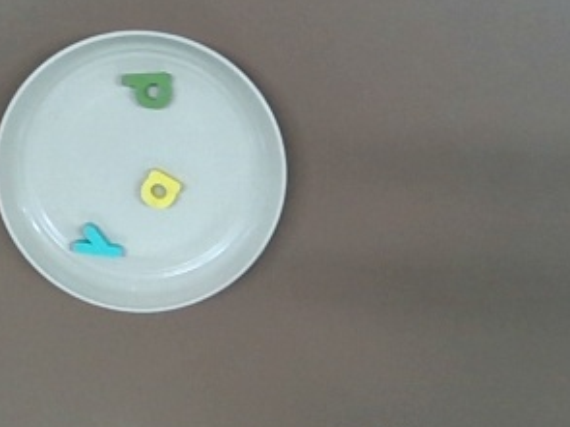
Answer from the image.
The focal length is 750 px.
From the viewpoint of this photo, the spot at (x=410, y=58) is 517 mm away.
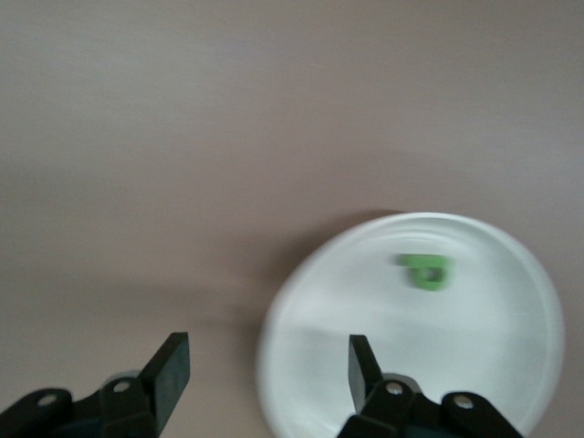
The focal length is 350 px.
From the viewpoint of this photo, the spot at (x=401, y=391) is 108 mm away.
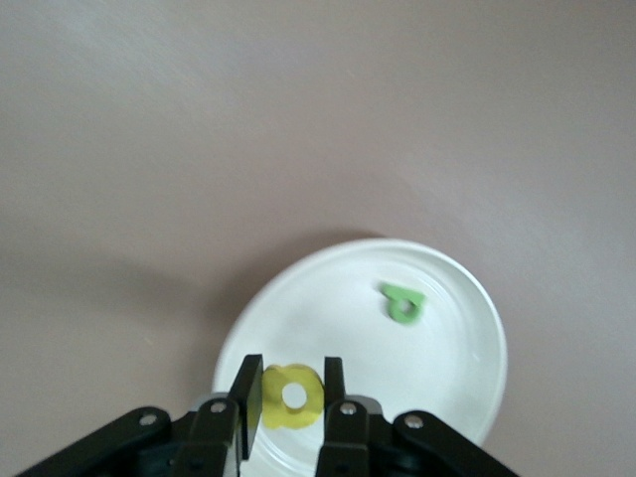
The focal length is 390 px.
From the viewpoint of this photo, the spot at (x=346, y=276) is 250 mm away.
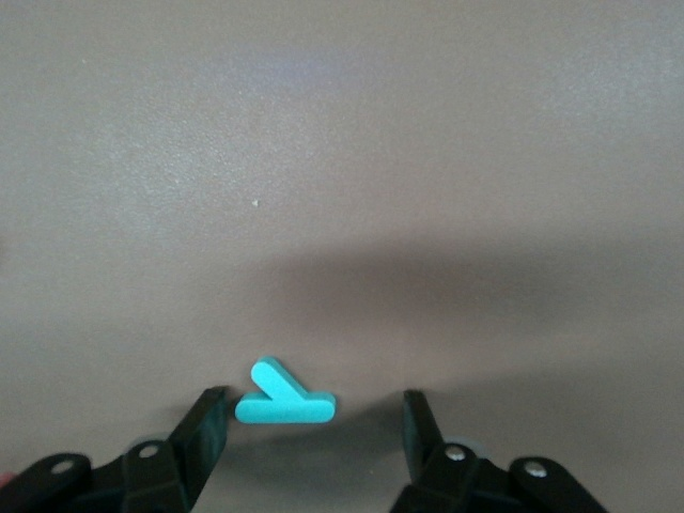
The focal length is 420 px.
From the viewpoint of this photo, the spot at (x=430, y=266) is 148 mm away.
